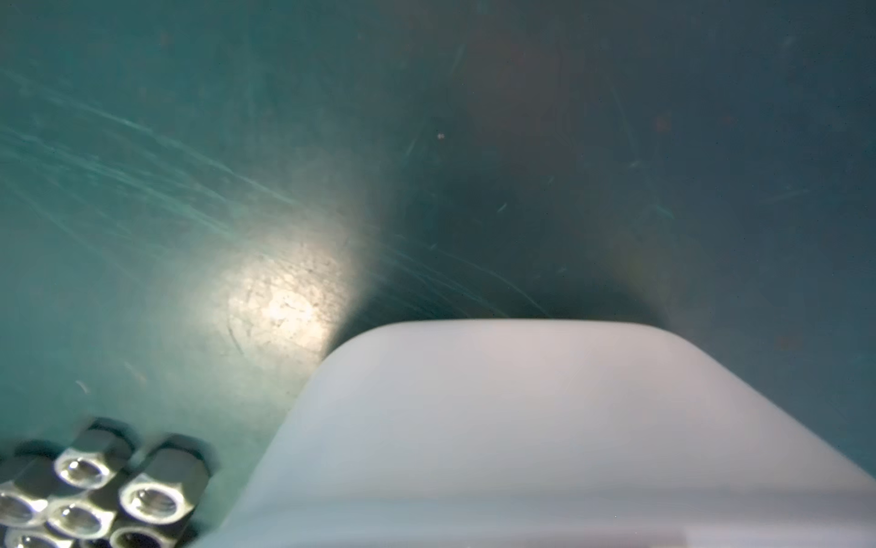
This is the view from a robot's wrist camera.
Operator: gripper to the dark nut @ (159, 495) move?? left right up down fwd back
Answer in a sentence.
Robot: It's 10.9 centimeters to the left, 4.0 centimeters down and 0.7 centimeters forward.
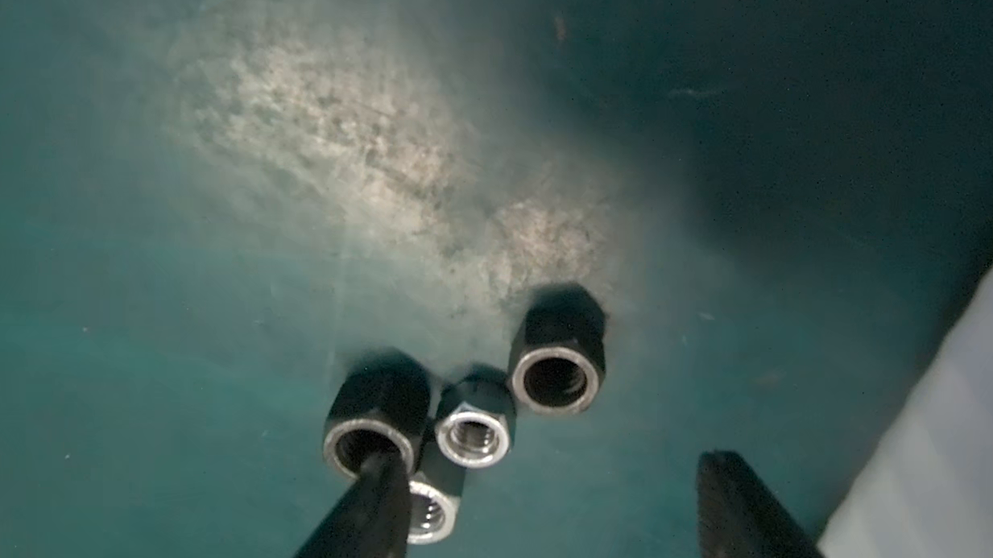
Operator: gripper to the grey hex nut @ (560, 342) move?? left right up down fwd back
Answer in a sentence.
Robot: It's 0.4 centimeters to the right, 0.8 centimeters up and 3.3 centimeters forward.
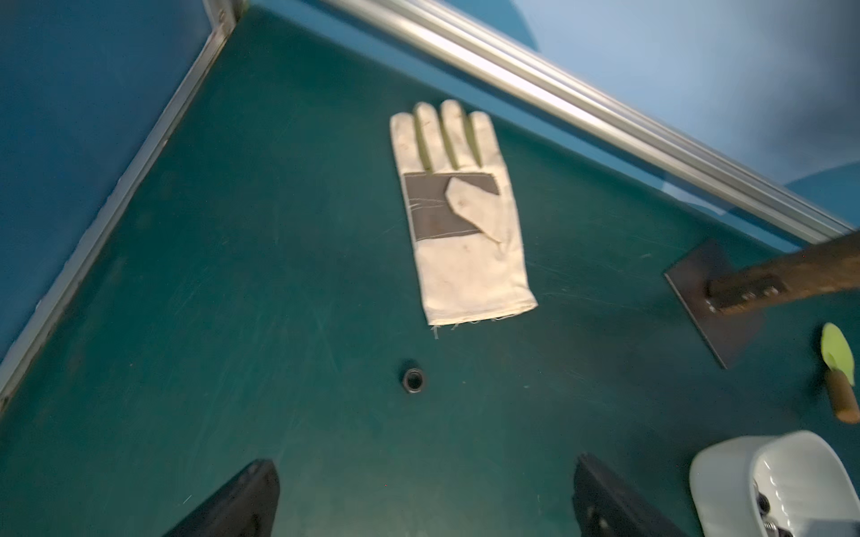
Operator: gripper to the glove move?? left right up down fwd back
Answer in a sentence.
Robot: It's 3.7 centimeters to the right, 2.2 centimeters up and 27.9 centimeters forward.
